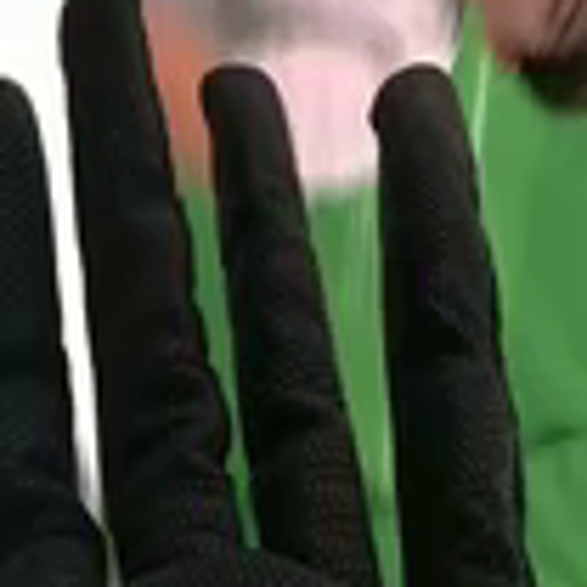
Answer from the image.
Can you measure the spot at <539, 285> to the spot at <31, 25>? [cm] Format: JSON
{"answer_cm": 152.6}

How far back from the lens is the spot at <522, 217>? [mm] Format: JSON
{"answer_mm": 1613}

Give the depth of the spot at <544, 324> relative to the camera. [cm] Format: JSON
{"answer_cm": 163.6}

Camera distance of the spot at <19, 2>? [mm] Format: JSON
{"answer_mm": 278}

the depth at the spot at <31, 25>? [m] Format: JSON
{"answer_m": 0.292}

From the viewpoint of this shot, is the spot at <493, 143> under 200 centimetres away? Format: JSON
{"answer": true}

